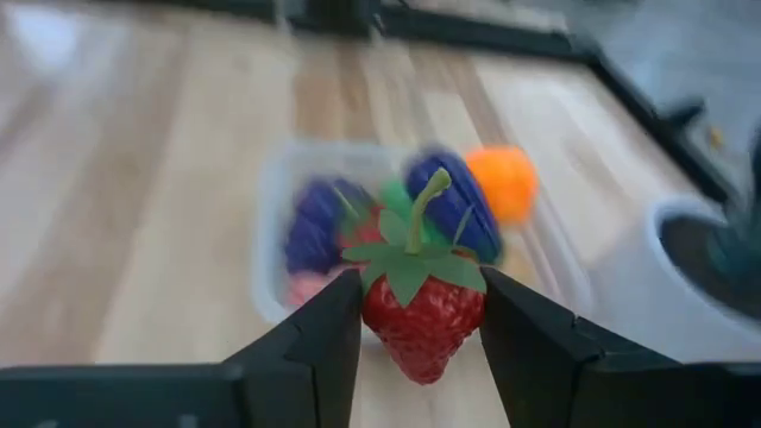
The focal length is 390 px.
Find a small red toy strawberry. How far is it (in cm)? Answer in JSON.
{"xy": [423, 284], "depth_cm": 8.8}
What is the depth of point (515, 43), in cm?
51.1
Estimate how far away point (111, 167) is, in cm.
25.9
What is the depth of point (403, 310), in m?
0.087
